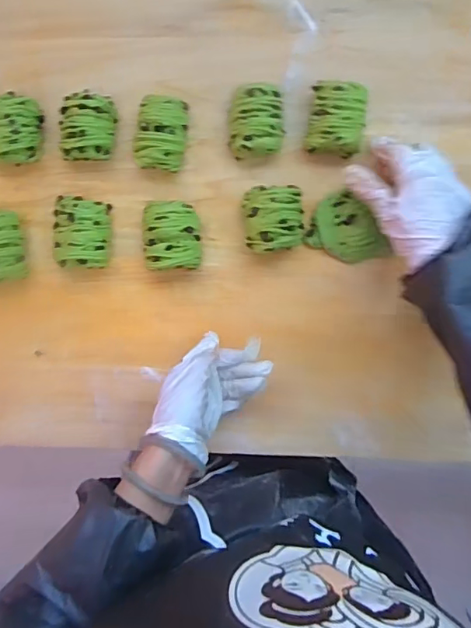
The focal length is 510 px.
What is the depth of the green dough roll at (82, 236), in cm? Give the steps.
Opposite edges: (80, 196), (80, 268)
Real size ≈ 7.6 cm
Size in pixels = 268 − 196 = 72 px
Depth = focal length × real size / size in pixels = 510 × 7.6 / 72 = 53.8 cm
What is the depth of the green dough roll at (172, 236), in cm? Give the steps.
Opposite edges: (172, 200), (172, 271)
Real size ≈ 7.2 cm
Size in pixels = 271 − 200 = 71 px
Depth = focal length × real size / size in pixels = 510 × 7.2 / 71 = 51.7 cm
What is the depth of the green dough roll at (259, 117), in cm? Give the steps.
Opposite edges: (256, 84), (256, 159)
Real size ≈ 7.7 cm
Size in pixels = 159 − 84 = 75 px
Depth = focal length × real size / size in pixels = 510 × 7.7 / 75 = 52.4 cm
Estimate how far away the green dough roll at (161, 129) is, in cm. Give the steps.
Opposite edges: (163, 95), (163, 172)
Real size ≈ 8.0 cm
Size in pixels = 172 − 95 = 77 px
Depth = focal length × real size / size in pixels = 510 × 8.0 / 77 = 53.0 cm
